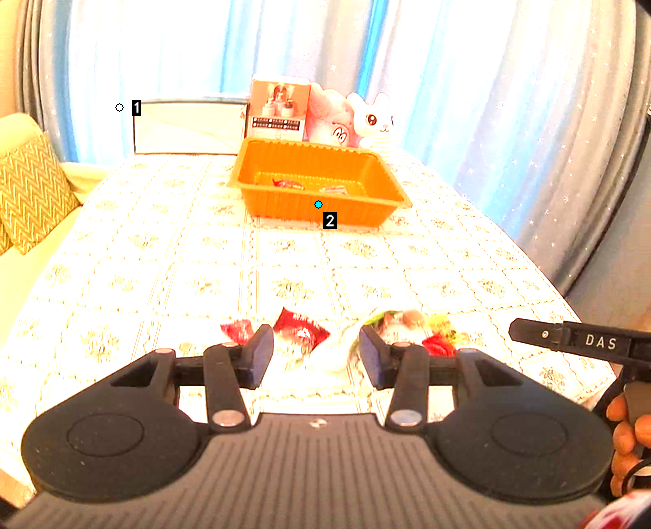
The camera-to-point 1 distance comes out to 91.0 cm.
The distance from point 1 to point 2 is 105.2 cm.
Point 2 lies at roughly 44.5 cm from the camera.
